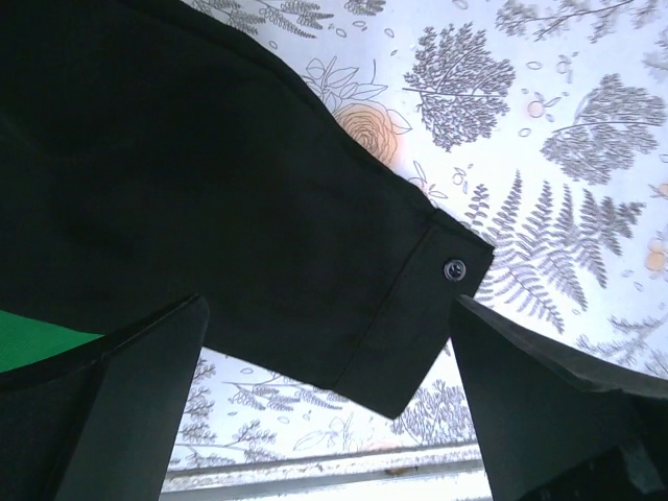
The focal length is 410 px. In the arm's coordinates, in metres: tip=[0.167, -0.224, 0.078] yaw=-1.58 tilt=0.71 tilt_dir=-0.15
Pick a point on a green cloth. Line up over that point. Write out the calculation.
Green cloth: pixel (28, 341)
Spot straight below the gripper: (312, 270)
Gap right in the picture ≈ -0.142 m
Gap up in the picture ≈ -0.032 m
Picture right, in the arm's axes = (cos(yaw), sin(yaw)) = (cos(-1.58), sin(-1.58)) = (-0.009, -1.000)
Picture up, in the arm's axes = (-sin(yaw), cos(yaw)) = (1.000, -0.009)
Move = gap right × picture right + gap up × picture up = -0.142 × (-0.009, -1.000) + (-0.032) × (1.000, -0.009) = (-0.031, 0.142) m
Goal = tip + move = (0.167, -0.224) + (-0.031, 0.142) = (0.136, -0.082) m
Distance to move = √((-0.031)² + 0.142²) = 0.145 m
Already lined up (within 0.02 m)? 0.145 ≥ 0.02, so no
